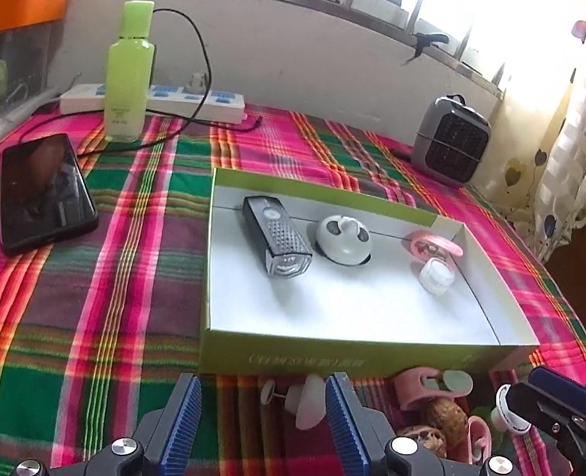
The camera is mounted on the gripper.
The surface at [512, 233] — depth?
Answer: 472 millimeters.
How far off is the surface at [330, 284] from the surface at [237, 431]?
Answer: 120 millimeters.
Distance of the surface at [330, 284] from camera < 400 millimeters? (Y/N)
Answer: Y.
